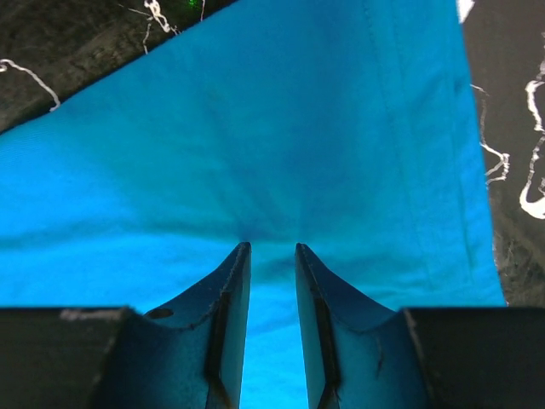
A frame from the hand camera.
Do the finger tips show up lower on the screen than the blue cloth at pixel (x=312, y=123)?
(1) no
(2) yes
(2)
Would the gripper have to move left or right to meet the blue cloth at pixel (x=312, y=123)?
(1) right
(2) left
(1)
